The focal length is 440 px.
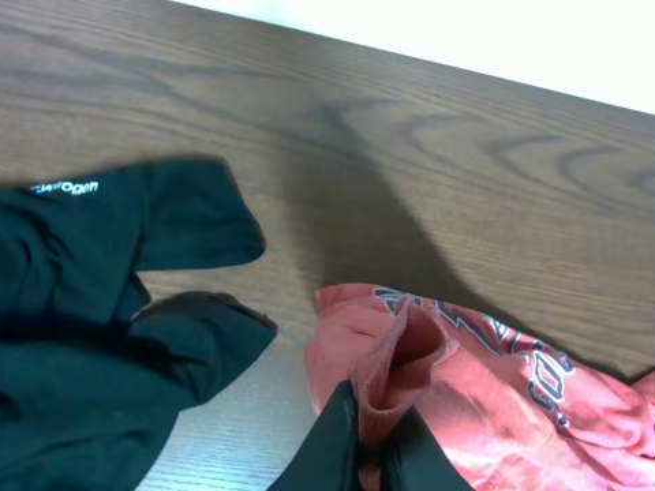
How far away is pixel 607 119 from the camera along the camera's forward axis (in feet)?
1.787

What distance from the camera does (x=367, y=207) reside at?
0.479 m

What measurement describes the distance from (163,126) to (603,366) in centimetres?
54.5

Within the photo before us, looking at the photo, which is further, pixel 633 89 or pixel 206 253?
pixel 633 89

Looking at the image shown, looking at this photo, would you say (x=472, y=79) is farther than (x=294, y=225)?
Yes

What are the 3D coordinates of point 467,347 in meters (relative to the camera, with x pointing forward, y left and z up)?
(0.417, -0.136, -0.099)

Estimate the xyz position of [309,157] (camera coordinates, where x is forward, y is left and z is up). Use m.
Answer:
(0.484, 0.019, 0.095)

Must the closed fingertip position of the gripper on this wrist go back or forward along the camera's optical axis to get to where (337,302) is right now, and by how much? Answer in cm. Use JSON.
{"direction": "forward", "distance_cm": 33.8}

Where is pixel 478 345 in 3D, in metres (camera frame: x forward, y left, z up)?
(0.426, -0.150, -0.099)

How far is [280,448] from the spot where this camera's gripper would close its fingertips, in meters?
0.358

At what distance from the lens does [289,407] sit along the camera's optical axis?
42.3 cm

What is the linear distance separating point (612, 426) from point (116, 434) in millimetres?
464

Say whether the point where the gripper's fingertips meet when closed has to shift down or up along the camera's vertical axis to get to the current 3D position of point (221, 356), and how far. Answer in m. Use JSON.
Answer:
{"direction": "down", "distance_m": 0.065}

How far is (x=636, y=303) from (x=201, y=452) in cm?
50.0

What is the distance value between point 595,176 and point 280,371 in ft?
1.454

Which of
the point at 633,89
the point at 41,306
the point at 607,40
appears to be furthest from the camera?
the point at 633,89

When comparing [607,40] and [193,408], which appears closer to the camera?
[193,408]

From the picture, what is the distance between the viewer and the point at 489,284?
47.4cm

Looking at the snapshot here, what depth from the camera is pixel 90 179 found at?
1.396 ft

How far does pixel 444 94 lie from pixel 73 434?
1.637ft

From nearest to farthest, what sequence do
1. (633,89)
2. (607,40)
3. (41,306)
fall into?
(41,306), (607,40), (633,89)

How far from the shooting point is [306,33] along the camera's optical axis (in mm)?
521

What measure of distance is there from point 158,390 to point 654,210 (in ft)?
1.952

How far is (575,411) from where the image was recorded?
1.381ft

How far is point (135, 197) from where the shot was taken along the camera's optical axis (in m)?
0.415

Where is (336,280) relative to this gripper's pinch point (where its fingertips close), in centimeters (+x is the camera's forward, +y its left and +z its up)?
(36.2, -0.1, -0.2)

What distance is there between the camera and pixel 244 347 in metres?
0.416
